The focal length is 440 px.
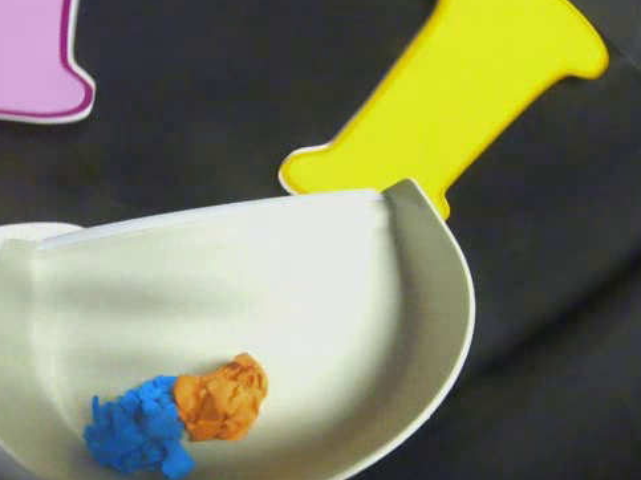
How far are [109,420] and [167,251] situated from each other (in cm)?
8.5

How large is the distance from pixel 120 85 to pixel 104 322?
8.23 inches

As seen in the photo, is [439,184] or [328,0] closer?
[328,0]

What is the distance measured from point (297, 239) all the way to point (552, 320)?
15.76 inches

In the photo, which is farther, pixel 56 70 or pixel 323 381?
pixel 56 70

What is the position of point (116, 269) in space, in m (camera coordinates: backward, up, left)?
(-0.170, -0.013, 0.089)

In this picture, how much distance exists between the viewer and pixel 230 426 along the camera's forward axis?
140 mm

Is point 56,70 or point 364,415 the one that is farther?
point 56,70

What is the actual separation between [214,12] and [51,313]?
240mm

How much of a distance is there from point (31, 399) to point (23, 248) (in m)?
0.08

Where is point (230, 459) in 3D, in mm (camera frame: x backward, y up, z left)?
(-132, -90, 29)

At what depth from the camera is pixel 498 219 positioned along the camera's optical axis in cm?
37.1

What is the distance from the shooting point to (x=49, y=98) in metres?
0.26

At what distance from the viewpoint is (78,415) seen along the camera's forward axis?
135 mm

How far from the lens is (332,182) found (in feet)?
1.13

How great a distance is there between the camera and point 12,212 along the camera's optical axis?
0.33 metres

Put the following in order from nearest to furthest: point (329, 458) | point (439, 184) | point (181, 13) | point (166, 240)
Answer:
point (329, 458) → point (166, 240) → point (181, 13) → point (439, 184)

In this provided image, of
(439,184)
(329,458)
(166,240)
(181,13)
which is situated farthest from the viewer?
(439,184)

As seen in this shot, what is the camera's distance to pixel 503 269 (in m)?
0.41

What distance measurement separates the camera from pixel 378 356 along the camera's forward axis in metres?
0.16

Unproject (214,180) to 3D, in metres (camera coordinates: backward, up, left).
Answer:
(-0.339, 0.057, 0.084)

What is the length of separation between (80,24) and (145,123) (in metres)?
0.10

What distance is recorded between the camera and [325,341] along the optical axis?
0.549 feet
